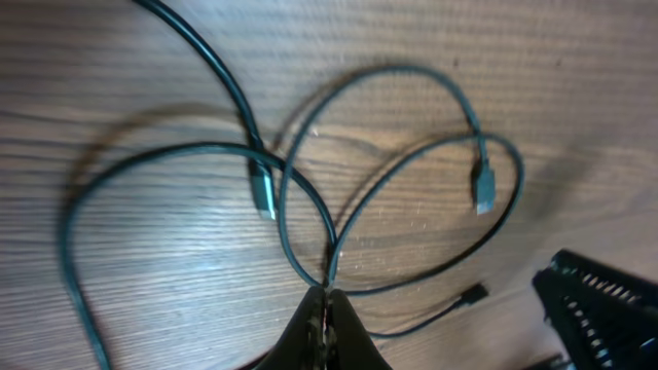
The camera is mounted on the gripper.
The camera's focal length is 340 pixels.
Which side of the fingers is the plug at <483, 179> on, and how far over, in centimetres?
10.3 cm to the right
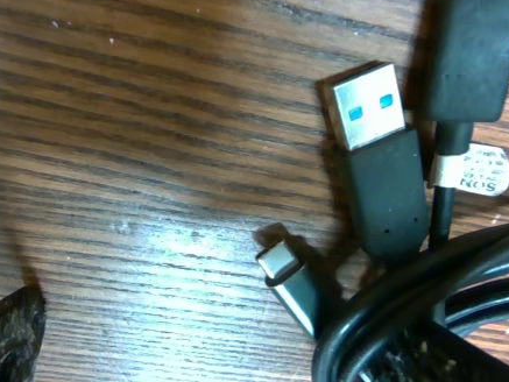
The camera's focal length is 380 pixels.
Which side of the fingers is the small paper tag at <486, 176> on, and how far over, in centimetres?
5.8 cm to the right
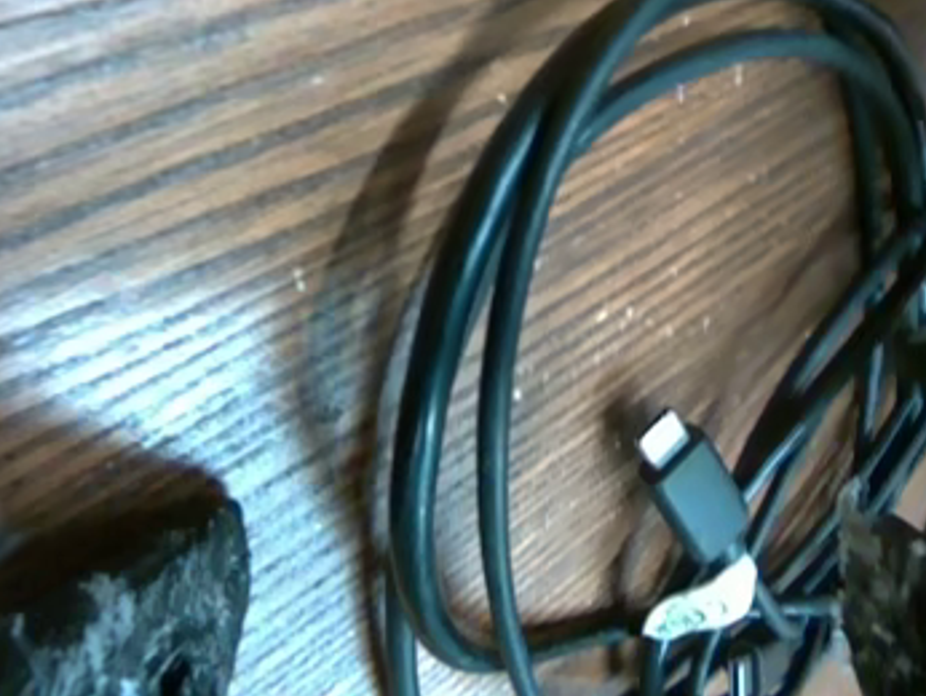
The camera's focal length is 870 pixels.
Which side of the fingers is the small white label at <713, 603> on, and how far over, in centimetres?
3.1 cm to the right
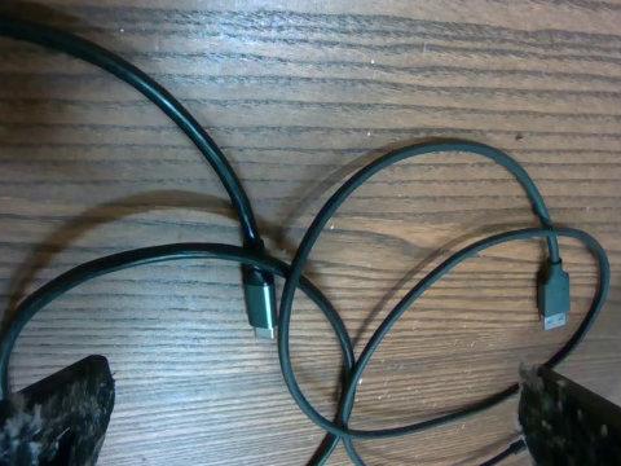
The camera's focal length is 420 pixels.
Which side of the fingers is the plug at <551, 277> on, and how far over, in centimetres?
11.4 cm to the right
